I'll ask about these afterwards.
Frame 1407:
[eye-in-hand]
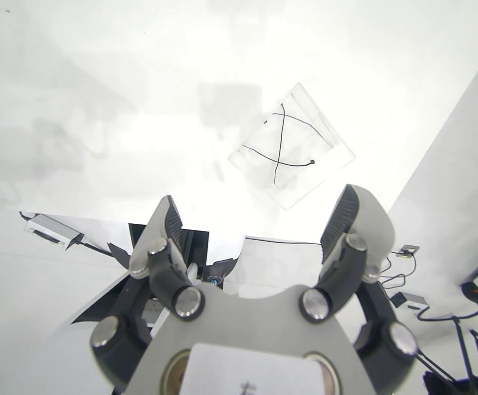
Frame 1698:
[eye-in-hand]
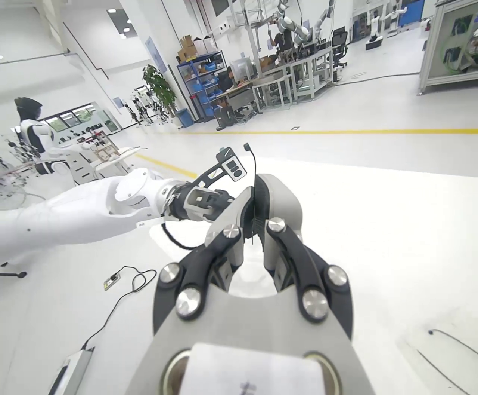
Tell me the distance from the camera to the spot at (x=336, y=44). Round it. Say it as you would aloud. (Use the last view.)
One hundred seventy-seven inches

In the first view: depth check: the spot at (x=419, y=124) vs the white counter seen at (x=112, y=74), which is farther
The spot at (x=419, y=124)

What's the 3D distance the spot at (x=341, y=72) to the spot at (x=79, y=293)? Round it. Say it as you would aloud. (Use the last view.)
Two hundred fifty-two inches

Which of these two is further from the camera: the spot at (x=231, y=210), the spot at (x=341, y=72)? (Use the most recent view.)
The spot at (x=341, y=72)

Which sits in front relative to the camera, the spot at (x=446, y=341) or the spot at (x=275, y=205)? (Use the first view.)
The spot at (x=275, y=205)

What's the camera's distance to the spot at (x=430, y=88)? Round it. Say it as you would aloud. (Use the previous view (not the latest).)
Seven inches

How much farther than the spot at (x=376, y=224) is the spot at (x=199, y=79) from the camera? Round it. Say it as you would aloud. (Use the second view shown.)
One hundred sixty-four inches

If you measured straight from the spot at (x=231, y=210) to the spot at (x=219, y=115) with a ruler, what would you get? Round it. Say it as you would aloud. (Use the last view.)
One hundred seventy-six inches

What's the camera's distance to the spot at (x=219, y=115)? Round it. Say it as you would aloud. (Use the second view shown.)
One hundred sixty-three inches

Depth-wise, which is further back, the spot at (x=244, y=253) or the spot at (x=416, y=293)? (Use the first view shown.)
The spot at (x=416, y=293)

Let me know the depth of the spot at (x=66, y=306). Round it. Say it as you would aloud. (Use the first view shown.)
Sixty inches

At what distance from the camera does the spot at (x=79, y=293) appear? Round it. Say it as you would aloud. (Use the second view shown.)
Fifty-five inches

